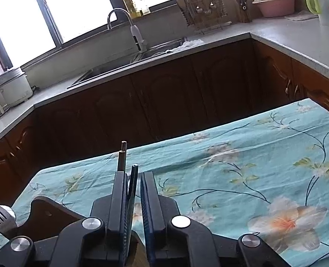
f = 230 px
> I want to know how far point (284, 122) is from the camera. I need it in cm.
Depth: 44.6cm.
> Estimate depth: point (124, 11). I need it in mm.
I'd estimate 1476mm.
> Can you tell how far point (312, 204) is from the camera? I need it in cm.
Around 26.8cm.
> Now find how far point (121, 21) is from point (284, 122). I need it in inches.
roughly 60.4in
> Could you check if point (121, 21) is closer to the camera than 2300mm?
Yep.
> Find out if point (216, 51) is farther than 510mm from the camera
Yep.
